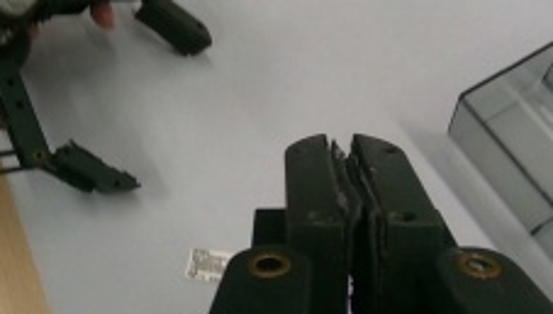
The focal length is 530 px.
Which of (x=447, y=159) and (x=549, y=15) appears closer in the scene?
(x=447, y=159)

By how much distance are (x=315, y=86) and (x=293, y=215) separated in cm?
21.3

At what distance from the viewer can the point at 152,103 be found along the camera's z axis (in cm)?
29.2

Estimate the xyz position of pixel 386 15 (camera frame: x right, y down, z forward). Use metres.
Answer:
(0.063, -0.082, 0.302)

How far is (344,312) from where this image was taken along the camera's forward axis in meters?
0.079

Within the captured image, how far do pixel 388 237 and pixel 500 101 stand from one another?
210mm

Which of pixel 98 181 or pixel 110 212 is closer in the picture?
pixel 98 181

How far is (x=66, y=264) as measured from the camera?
10.17 inches

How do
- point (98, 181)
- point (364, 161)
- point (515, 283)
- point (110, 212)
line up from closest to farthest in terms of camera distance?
1. point (515, 283)
2. point (364, 161)
3. point (98, 181)
4. point (110, 212)

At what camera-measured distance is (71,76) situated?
1.001 feet

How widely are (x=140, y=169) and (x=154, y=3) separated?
8.6cm

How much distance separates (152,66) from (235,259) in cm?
24.7

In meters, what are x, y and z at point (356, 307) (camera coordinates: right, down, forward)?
(0.013, 0.024, 0.085)

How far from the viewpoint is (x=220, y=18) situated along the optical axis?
313 millimetres

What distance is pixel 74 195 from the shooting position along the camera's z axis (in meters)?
0.273

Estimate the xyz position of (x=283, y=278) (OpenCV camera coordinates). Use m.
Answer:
(0.001, 0.016, 0.068)

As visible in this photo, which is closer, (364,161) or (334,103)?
(364,161)

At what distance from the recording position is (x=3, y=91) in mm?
231

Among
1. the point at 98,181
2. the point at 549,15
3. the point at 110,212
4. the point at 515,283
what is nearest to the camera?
the point at 515,283

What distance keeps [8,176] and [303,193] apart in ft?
0.796

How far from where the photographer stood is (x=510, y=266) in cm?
7.0

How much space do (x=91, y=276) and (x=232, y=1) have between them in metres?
0.174

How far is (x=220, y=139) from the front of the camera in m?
0.278
